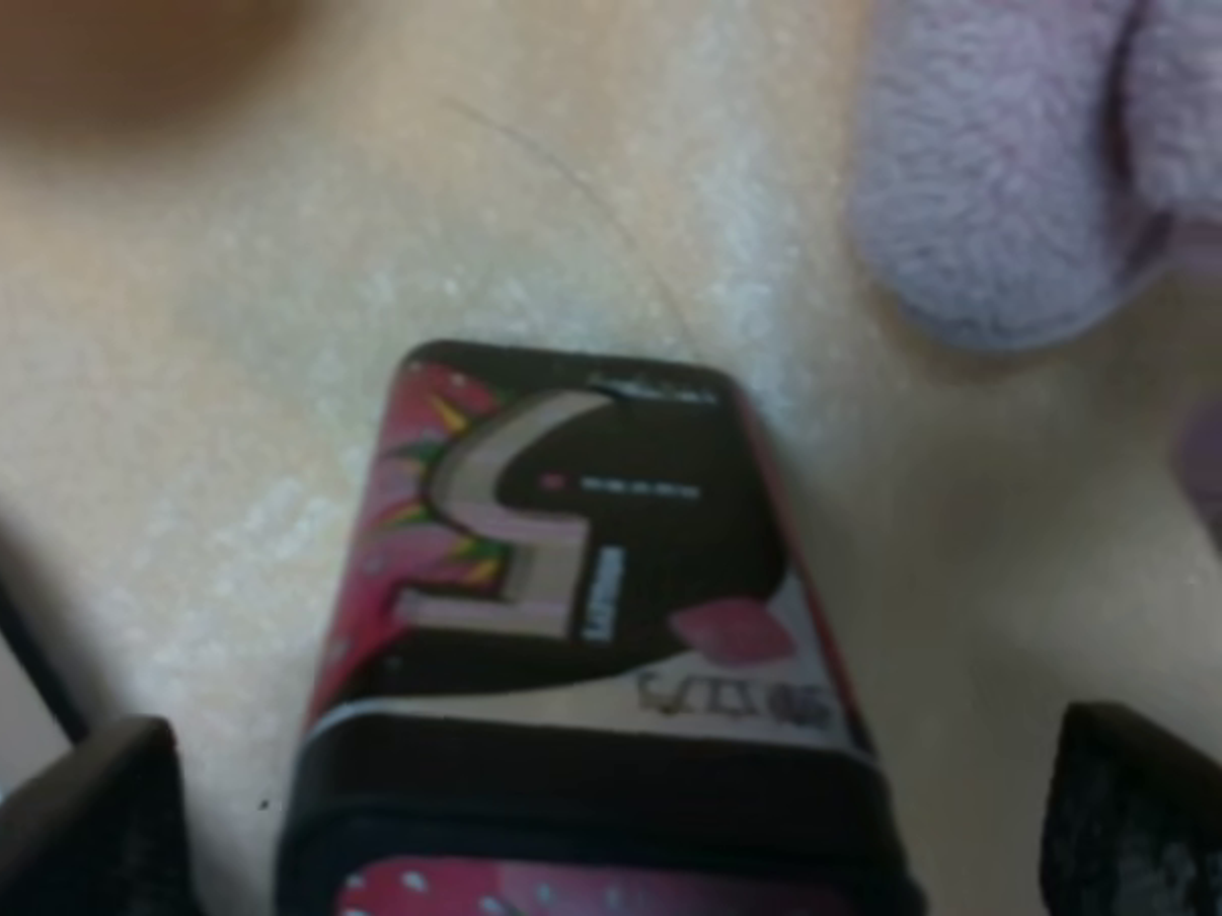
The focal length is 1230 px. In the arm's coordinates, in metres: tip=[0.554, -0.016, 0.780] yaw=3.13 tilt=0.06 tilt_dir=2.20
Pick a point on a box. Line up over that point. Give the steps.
Box: pixel (586, 669)
Spot straight below the gripper: (575, 575)
Offset right in the picture ≈ -0.003 m
Offset up in the picture ≈ 0.028 m (measured parallel to the ground, though from here the point appears below the landing spot)
Picture right, in the arm's axes = (cos(yaw), sin(yaw)) = (cos(3.13), sin(3.13)) = (-1.000, 0.012)
Picture up, in the arm's axes = (-sin(yaw), cos(yaw)) = (-0.012, -1.000)
Move = offset right × picture right + offset up × picture up = -0.003 × (-1.000, 0.012) + 0.028 × (-0.012, -1.000) = (0.003, -0.028) m
Target = tip + move = (0.554, -0.016) + (0.003, -0.028) = (0.557, -0.044) m
Distance to move = √(0.003² + (-0.028)²) = 0.028 m
Already lined up (within 0.02 m)? 0.028 ≥ 0.02, so no
